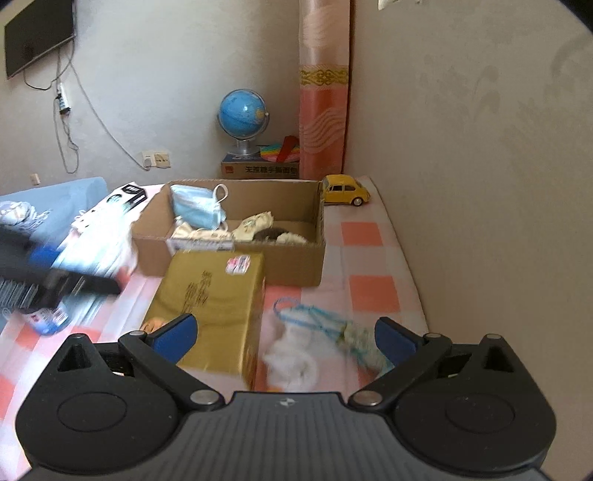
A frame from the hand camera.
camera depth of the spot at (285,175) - 42.1 inches
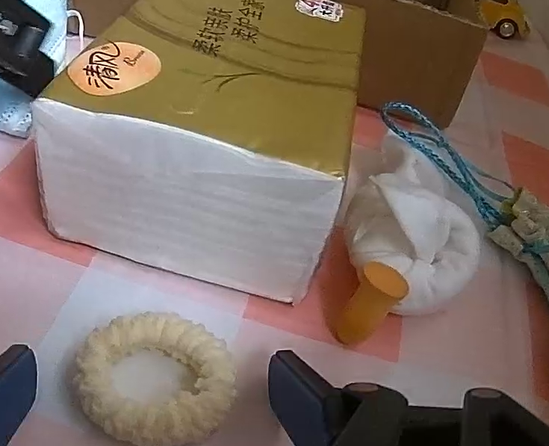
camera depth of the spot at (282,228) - 6.5 inches
